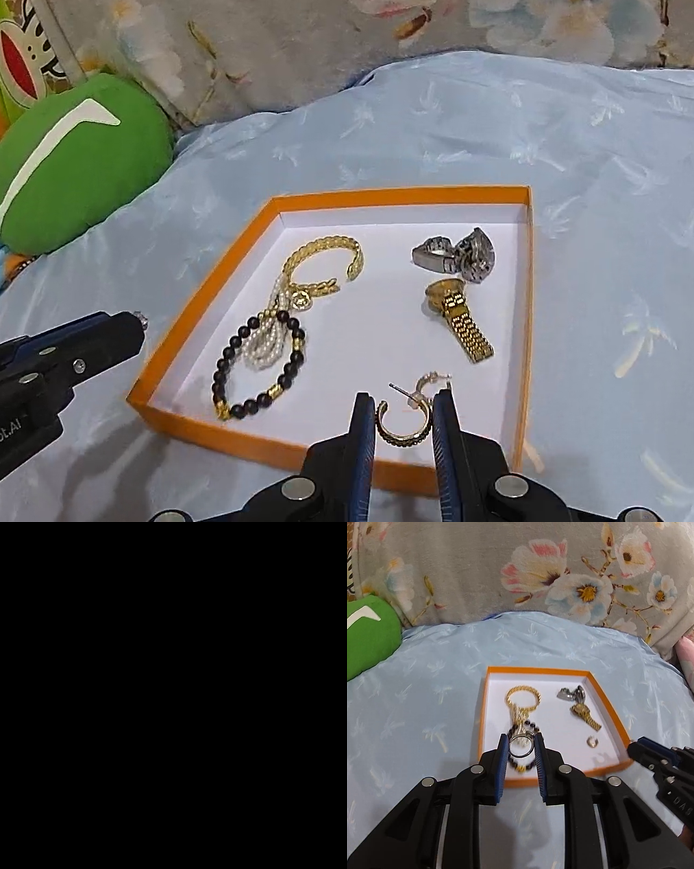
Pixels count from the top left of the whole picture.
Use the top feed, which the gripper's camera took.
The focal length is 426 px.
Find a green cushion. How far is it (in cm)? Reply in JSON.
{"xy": [73, 157], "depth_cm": 45.8}
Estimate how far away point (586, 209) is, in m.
0.290
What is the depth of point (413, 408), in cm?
20.4
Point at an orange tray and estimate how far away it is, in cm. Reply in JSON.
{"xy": [403, 194], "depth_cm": 30.6}
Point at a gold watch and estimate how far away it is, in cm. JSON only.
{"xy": [460, 318], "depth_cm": 23.4}
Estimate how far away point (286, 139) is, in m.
0.461
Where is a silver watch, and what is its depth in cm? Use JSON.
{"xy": [457, 253], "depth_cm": 27.2}
